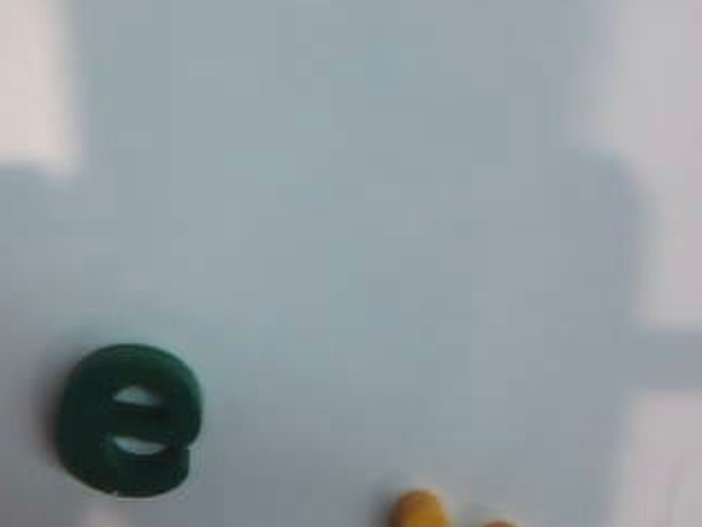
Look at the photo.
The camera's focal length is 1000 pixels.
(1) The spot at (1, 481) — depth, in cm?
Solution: Its depth is about 15.4 cm.
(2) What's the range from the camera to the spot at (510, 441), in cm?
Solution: I'd estimate 16.6 cm.
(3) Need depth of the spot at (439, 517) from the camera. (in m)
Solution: Estimated at 0.163 m.
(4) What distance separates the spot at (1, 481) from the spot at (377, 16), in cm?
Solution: I get 9.2 cm.
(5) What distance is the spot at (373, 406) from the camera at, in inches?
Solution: The camera is 6.3 in from the spot at (373, 406).
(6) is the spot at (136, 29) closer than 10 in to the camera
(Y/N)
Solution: Y
